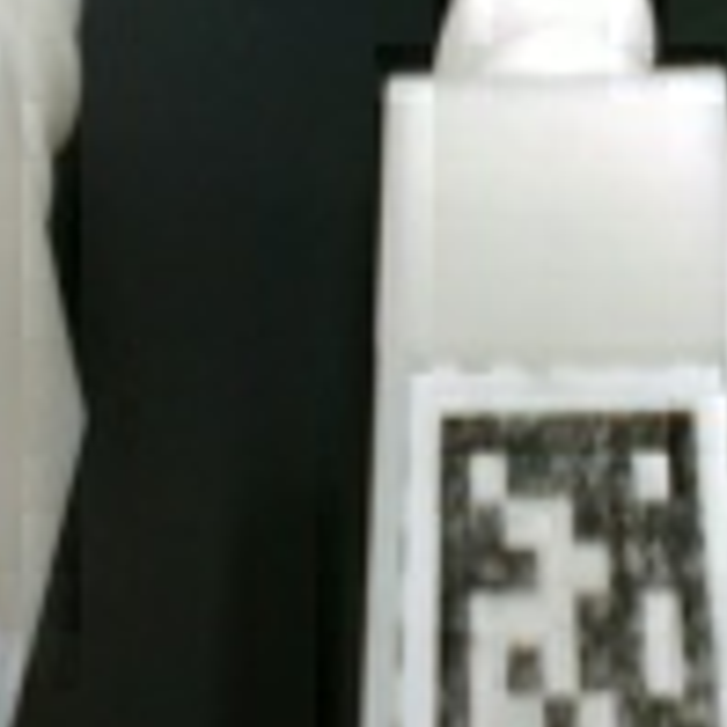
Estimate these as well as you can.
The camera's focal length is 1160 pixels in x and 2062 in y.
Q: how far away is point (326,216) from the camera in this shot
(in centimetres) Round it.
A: about 14 cm
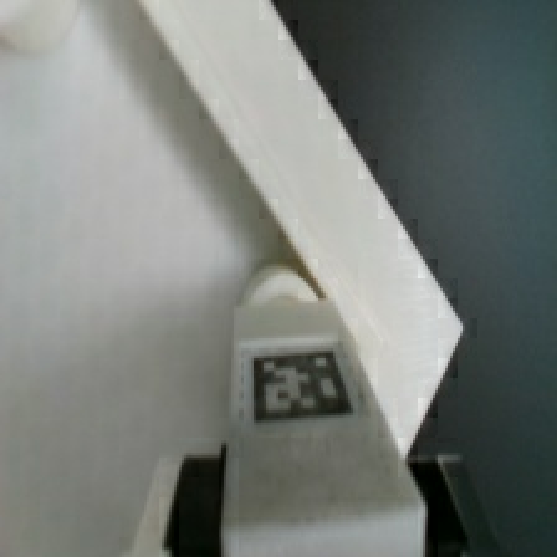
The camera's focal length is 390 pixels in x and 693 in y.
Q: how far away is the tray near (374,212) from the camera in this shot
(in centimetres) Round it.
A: about 13 cm
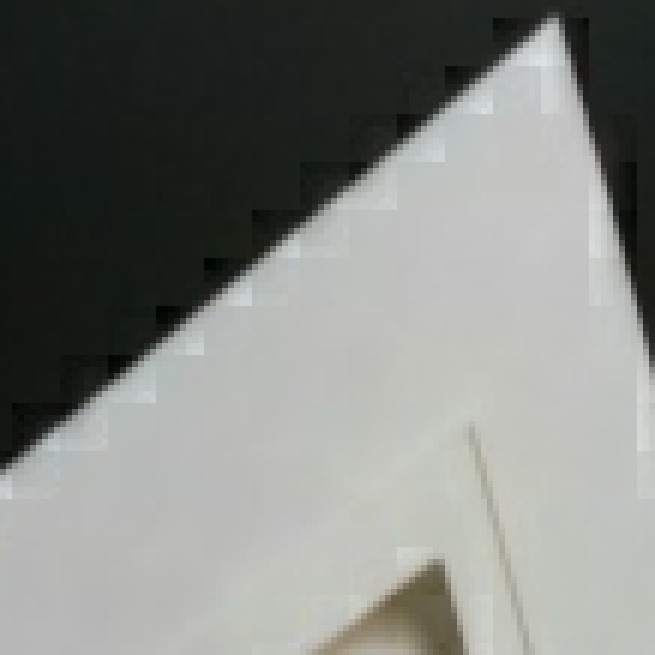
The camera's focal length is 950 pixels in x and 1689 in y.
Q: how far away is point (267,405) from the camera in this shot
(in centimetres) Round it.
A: about 11 cm
